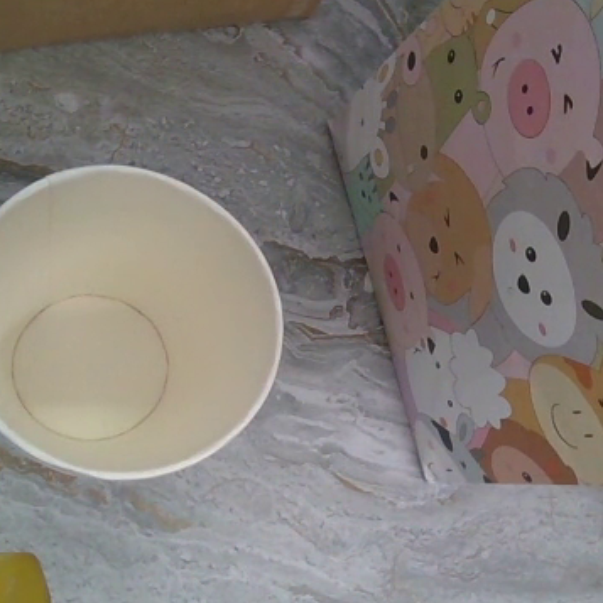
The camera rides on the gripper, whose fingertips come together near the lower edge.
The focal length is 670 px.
How far away along the pointing direction is the paper cup from the gripper fingertips? A rough figure will do. Answer: 0.19 metres
Relative to my fingertips, how far to the side is the paper cup? A rough figure will do. Answer: Left by 0.11 metres
